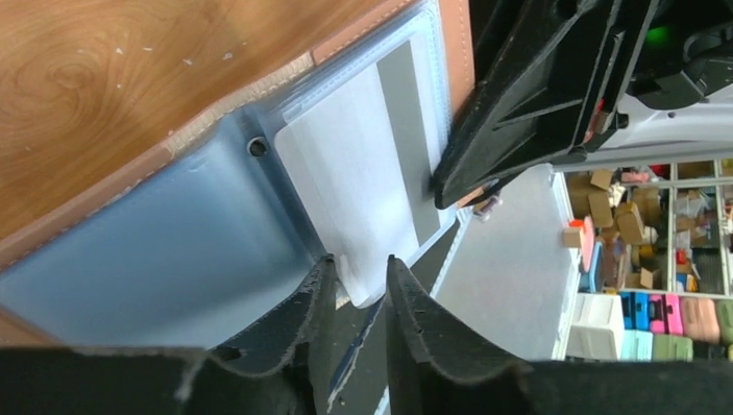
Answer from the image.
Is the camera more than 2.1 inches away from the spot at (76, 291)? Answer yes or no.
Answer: Yes.
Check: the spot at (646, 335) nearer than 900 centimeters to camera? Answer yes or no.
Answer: Yes.
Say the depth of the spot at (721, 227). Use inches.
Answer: 160.6 inches.
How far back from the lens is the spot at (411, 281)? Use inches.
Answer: 4.7 inches.
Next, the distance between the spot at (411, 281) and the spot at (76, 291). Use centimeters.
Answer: 8.3 centimeters.
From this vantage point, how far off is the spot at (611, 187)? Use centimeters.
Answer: 405.7 centimeters.
